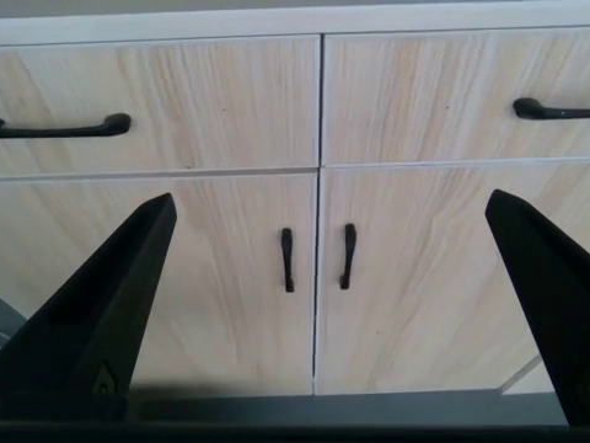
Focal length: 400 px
The point at <400, 83> or the point at <341, 172>: which one is nearer the camera? The point at <400, 83>
Does the point at <30, 287> fall at a range of less than 41 in from the camera? (yes/no) Yes
What is the distance between the camera and the point at <403, 208>? Answer in inches. About 19.4 in
Identify whichever of the point at <423, 33> and the point at <271, 241> lies farther from the camera. The point at <271, 241>
Find the depth of the point at <452, 165>. Answer in inches. About 17.2 in
